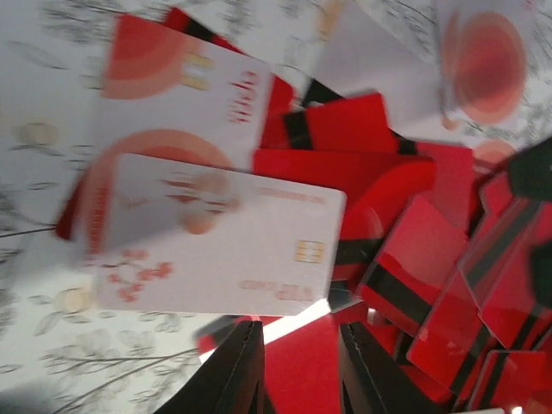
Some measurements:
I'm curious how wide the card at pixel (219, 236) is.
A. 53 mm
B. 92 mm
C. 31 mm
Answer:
A. 53 mm
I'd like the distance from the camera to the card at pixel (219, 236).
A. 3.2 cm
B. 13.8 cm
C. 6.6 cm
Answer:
B. 13.8 cm
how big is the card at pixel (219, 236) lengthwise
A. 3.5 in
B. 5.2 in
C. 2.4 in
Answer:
A. 3.5 in
